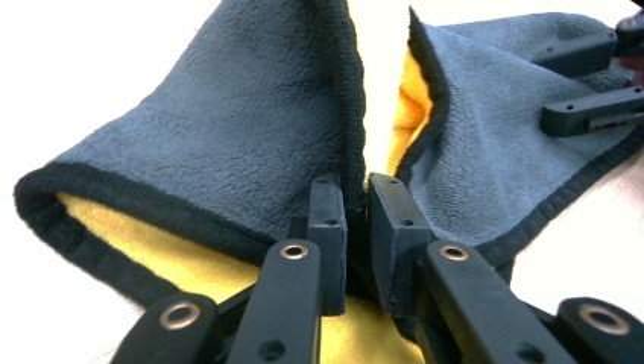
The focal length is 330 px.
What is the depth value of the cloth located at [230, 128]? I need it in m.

0.124 m.

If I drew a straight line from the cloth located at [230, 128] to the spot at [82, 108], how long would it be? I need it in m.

0.070 m.

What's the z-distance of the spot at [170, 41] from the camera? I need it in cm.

17.1 cm.

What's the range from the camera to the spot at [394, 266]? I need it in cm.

7.6 cm.

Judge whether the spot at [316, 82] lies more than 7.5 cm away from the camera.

Yes.

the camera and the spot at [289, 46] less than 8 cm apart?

No.

